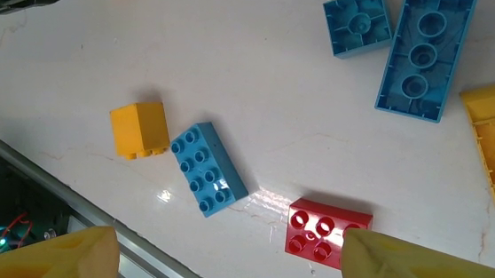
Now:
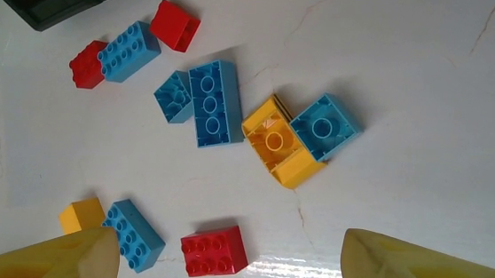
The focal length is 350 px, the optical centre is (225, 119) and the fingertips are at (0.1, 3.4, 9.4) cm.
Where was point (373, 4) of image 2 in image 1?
out of view
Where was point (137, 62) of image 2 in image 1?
out of view
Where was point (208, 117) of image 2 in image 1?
[412, 72]
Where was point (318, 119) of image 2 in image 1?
out of view
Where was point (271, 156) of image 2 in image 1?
out of view
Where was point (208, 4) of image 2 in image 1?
out of view
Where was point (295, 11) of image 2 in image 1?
out of view
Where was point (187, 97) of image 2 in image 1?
[382, 29]
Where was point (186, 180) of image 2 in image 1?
[313, 133]
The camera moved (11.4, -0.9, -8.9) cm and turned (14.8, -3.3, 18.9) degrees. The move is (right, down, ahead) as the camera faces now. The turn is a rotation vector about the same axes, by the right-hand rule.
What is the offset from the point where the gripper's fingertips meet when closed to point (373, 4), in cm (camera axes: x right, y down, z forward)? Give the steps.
Same point in image 1: out of view, so can't triangulate
Depth by eye ≈ 22.0 cm
Right of the camera = (x − centre x) × depth ÷ focal length = (373 − 225) × 22.0 ÷ 350 = 9.3 cm
Down from the camera = (y − centre y) × depth ÷ focal length = (4 − 119) × 22.0 ÷ 350 = -7.2 cm
From the fingertips = (right, down, depth) − fingertips = (9.3, -7.2, 22.0) − (0.1, 3.4, 9.4) = (9.2, -10.6, 12.6) cm
Between the fingers? no
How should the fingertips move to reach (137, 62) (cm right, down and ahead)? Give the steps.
Same point in image 1: out of view, so can't triangulate
Depth by eye ≈ 32.9 cm
Right of the camera = (x − centre x) × depth ÷ focal length = (137 − 225) × 32.9 ÷ 350 = -8.3 cm
Down from the camera = (y − centre y) × depth ÷ focal length = (62 − 119) × 32.9 ÷ 350 = -5.4 cm
From the fingertips = (right, down, depth) − fingertips = (-8.3, -5.4, 32.9) − (0.1, 3.4, 9.4) = (-8.4, -8.8, 23.5) cm
Between the fingers? no
